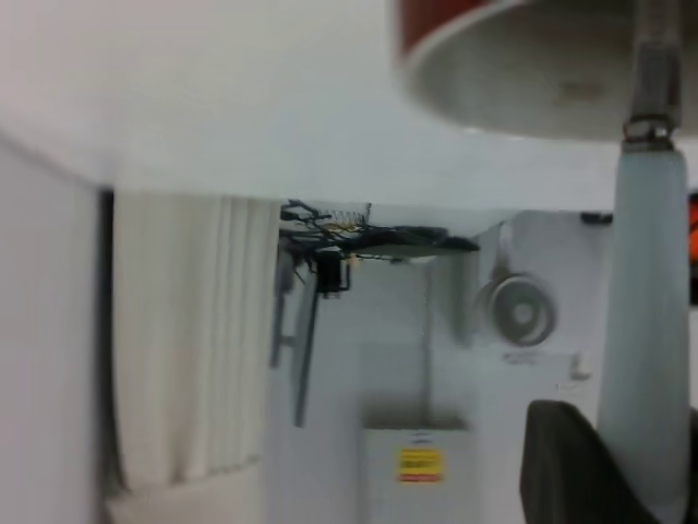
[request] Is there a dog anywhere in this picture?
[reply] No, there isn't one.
[request] Work out how far point column 538, row 243 is from the camera's viewpoint. Report lengths in millimeters. Roughly is fine.
[reply] About 2004 mm
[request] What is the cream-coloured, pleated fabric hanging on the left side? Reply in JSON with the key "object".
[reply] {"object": "curtain"}
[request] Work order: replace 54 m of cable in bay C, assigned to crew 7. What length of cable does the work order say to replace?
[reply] The work order says to replace 54 m of cable.
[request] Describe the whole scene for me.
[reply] A utensil with a pale blue handle is seen up close, next to the open rim of something white inside and red outside. Behind it is a blurry pale room with fabric hanging at the left, a cluster of dark wires and parts, and a pale box bearing a yellow and red label.
[request] I'm trying to figure out if point column 365, row 391 or point column 288, row 128 is closer to the camera. Which?
[reply] Point column 288, row 128
